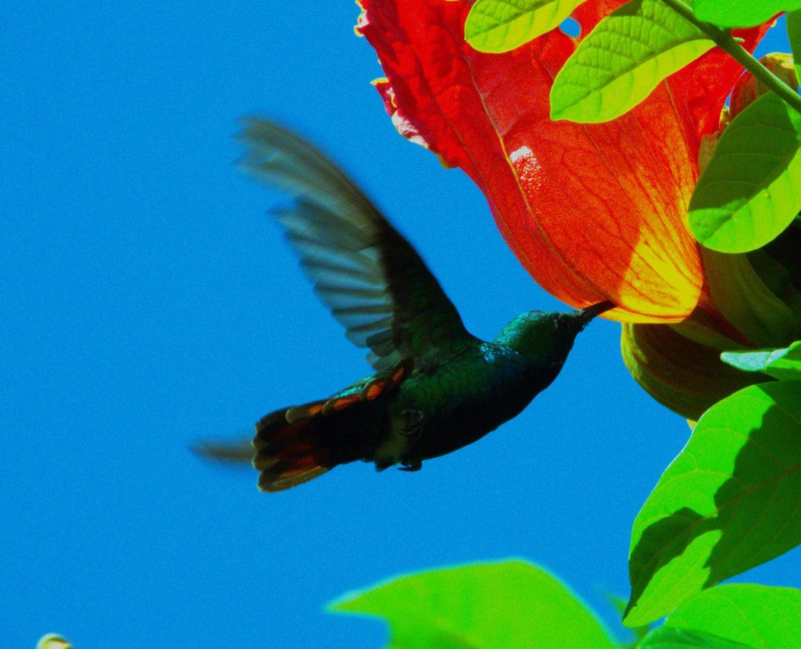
For my lab report, what is the width of the hummingbird at (393, 329)? Round it.
roughly 9 cm
How far back from the lens is the hummingbird at (393, 329)? Round it.
roughly 38 cm
